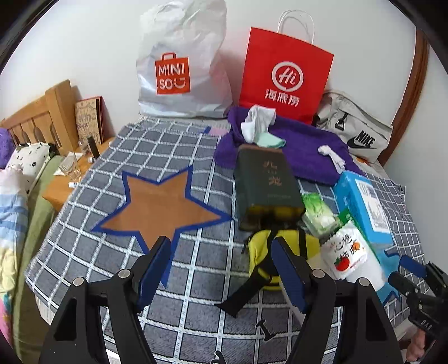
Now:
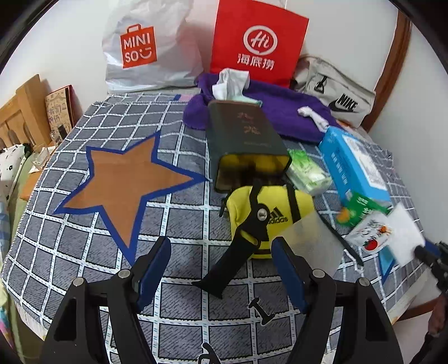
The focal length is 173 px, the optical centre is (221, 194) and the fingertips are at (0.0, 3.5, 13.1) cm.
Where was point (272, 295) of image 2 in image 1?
[276, 318]
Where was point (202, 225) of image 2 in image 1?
[226, 258]
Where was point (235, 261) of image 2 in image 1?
[250, 289]
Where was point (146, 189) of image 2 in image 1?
[180, 223]
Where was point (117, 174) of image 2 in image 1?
[153, 204]
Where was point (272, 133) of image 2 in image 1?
[292, 182]
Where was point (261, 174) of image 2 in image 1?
[279, 220]
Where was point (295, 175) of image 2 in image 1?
[309, 220]
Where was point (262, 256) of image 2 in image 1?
[272, 288]
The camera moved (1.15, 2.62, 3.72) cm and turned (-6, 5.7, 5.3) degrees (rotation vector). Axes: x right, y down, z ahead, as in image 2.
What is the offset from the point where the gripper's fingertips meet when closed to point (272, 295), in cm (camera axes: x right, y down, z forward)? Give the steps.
Same point in image 1: (276, 318)
Lens distortion: too large to triangulate
Depth by eye ~ 14.1 cm
Right of the camera ~ 5.0 cm
Down from the camera ~ 9.8 cm
From the fingertips = (right, down, depth) - fingertips = (5.0, 9.8, 14.1) - (0.0, 3.5, 13.1) = (5.0, 6.3, 1.0) cm
Between the fingers? no
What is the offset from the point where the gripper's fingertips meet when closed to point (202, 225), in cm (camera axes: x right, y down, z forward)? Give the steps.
Same point in image 1: (226, 258)
Lens distortion: too large to triangulate
Depth by eye ~ 17.3 cm
Right of the camera = (x - centre x) * depth / focal length = (202 - 221) * 17.3 / 173 = -1.9 cm
Down from the camera = (y - centre y) * depth / focal length = (225 - 194) * 17.3 / 173 = 3.1 cm
From the fingertips = (right, down, depth) - fingertips = (-1.9, 3.1, 17.3) - (0.0, 3.5, 13.1) = (-1.9, -0.4, 4.2) cm
Between the fingers? no
